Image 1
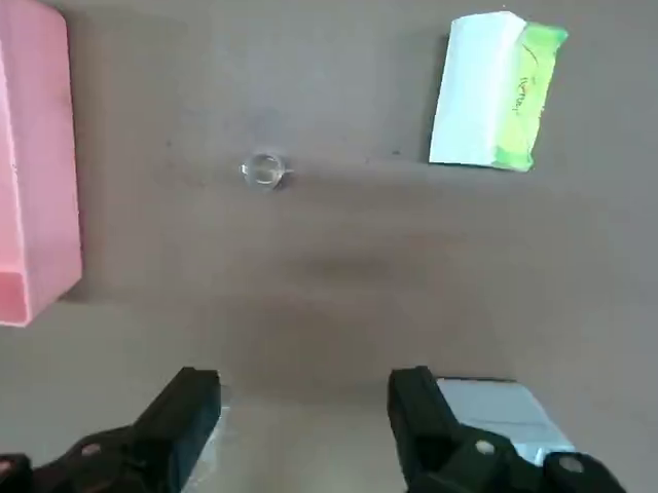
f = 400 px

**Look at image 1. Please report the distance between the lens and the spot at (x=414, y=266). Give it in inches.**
Its depth is about 19.0 inches.

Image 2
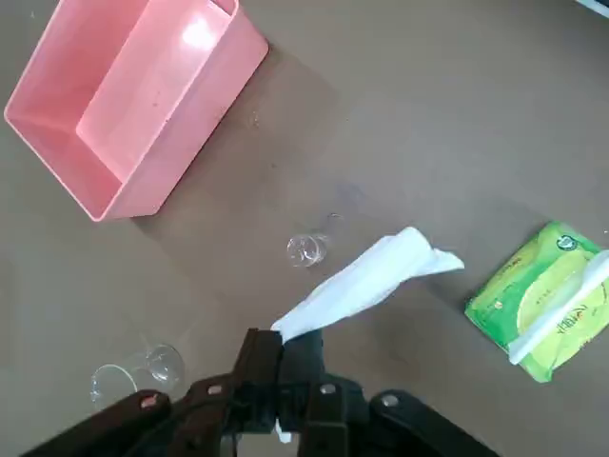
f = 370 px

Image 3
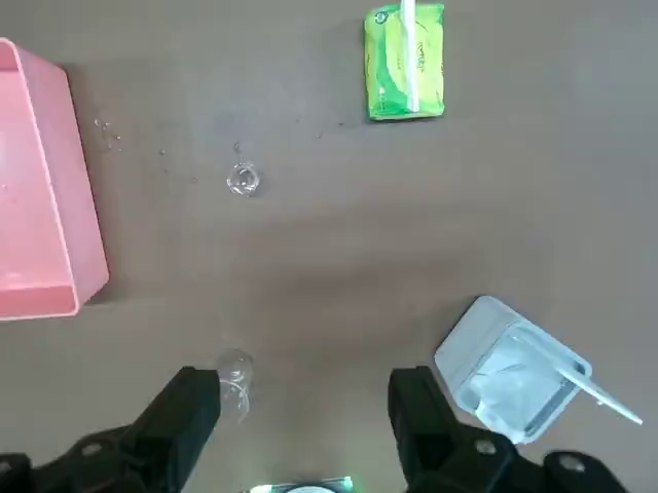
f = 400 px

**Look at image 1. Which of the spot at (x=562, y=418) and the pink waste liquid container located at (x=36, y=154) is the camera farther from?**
Looks like the spot at (x=562, y=418).

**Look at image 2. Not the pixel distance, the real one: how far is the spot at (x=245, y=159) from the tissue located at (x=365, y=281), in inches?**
It comes to 15.0 inches.

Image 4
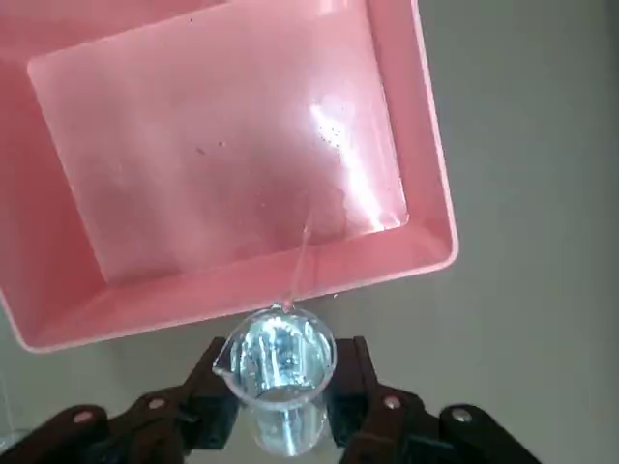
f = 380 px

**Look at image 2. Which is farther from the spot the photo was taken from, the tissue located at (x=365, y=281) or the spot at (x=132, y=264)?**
That's the spot at (x=132, y=264).

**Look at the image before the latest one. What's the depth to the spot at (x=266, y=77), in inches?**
About 21.1 inches.

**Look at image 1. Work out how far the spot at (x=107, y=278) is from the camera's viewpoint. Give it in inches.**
Its depth is about 19.6 inches.

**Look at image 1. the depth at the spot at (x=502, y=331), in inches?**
Somewhere near 19.9 inches.

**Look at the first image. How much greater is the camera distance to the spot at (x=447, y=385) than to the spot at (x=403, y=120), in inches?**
About 3.3 inches.

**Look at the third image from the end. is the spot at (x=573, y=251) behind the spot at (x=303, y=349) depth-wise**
Yes.

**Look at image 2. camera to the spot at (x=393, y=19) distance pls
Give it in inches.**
The depth is 17.4 inches.

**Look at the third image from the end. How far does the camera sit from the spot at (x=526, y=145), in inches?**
Around 15.6 inches.

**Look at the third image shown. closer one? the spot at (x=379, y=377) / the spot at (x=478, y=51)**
The spot at (x=478, y=51) is in front.

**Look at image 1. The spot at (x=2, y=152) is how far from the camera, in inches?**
Looks like 17.7 inches.

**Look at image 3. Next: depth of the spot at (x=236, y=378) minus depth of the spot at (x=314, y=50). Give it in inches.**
Approximately 4.5 inches.

